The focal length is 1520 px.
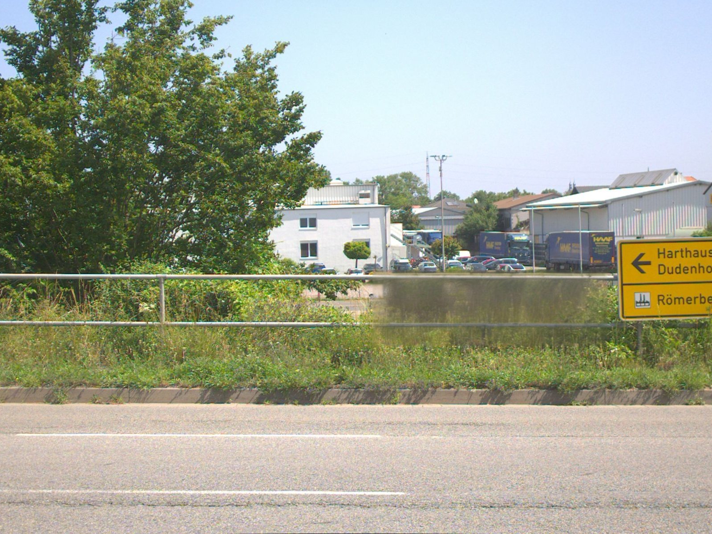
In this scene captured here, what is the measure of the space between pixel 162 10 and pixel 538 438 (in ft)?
40.9

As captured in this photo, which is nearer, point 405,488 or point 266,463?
point 405,488

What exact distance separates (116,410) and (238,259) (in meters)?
7.95

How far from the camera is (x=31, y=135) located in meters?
20.9

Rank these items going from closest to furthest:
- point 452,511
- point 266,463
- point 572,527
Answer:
point 572,527, point 452,511, point 266,463

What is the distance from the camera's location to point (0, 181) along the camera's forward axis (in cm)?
2049

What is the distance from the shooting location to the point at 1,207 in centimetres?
2061

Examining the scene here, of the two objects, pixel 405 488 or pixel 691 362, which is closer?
pixel 405 488

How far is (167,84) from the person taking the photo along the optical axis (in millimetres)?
20814

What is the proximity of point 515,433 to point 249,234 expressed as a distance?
10.3 meters

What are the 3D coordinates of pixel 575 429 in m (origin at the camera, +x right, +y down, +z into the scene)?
(1.93, 1.42, 13.44)

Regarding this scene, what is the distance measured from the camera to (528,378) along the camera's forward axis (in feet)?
53.1

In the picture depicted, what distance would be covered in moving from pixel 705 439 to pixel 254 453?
3836 millimetres

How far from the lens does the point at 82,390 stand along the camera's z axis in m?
16.1

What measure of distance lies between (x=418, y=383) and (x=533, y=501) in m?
7.00

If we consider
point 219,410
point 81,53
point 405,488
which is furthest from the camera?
point 81,53

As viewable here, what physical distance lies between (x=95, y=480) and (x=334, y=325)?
9.04 m

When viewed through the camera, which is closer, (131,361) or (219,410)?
(219,410)

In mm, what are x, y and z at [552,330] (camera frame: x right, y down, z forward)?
(2449, 790, 19078)

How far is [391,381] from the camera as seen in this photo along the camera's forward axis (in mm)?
16095

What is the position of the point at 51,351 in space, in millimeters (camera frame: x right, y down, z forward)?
(-3811, 1049, 19082)

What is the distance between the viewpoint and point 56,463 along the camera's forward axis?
10.8 m

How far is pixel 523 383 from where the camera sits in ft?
52.9
